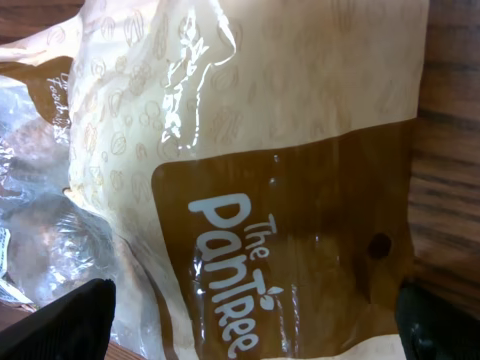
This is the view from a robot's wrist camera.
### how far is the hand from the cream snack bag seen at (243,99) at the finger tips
2.3 inches

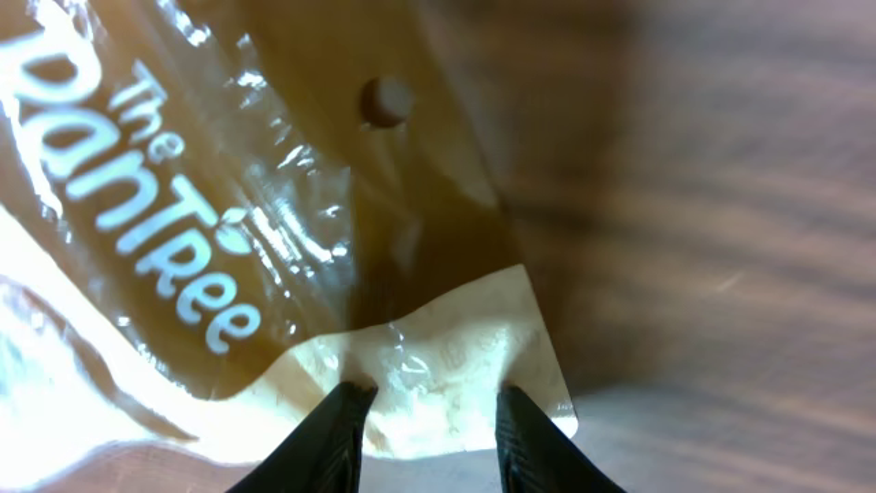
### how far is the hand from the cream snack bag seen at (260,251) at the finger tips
1.9 inches

